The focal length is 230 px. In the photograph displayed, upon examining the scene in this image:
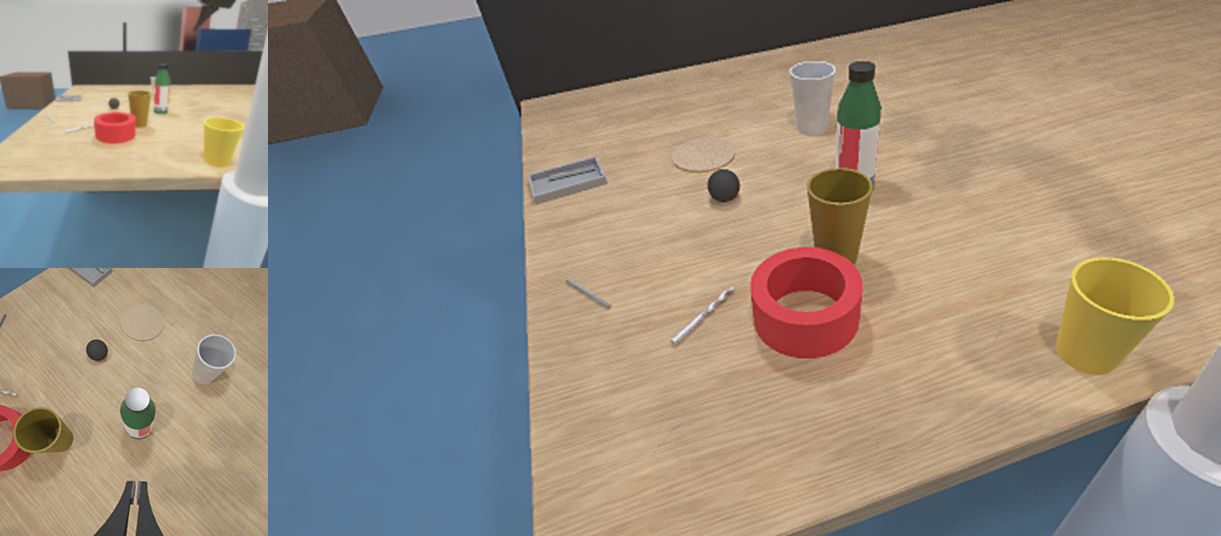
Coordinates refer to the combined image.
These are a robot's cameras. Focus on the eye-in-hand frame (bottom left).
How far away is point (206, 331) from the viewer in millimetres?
497

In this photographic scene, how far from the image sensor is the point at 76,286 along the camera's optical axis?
54.6 cm

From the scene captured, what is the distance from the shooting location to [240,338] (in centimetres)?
48.9

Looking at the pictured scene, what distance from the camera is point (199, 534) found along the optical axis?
377 millimetres

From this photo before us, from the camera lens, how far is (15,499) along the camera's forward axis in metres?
0.408

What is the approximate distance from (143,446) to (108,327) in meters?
0.272

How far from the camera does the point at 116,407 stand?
1.481ft

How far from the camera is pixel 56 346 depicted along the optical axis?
0.498 metres

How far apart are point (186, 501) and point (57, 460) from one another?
0.240 m

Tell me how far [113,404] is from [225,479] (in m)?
0.250

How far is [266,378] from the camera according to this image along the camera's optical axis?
1.504 ft

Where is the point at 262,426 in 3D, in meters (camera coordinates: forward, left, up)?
(0.428, -0.252, -0.048)

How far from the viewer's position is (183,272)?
0.551 metres

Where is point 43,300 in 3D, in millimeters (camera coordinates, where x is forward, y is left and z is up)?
(536, 205, 231)

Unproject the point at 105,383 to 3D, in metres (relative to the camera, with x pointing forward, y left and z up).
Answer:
(0.468, 0.057, 0.037)
